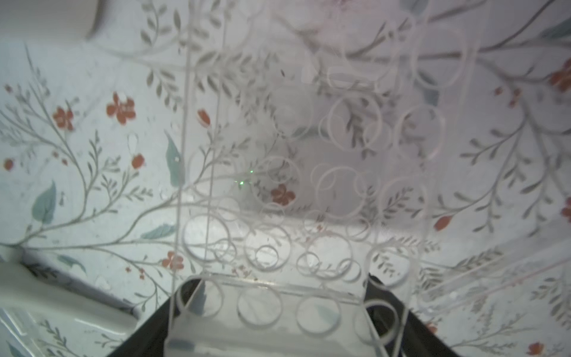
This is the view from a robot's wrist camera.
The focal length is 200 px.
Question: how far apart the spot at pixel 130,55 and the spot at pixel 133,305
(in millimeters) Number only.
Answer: 159

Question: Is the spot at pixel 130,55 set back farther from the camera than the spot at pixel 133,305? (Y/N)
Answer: N

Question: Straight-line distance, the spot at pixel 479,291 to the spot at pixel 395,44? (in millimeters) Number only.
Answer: 161

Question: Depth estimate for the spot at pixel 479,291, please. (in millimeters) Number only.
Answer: 136

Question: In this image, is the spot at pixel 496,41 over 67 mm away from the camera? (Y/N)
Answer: Y

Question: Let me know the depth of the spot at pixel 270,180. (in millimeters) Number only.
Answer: 122

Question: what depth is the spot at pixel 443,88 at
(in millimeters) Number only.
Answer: 108

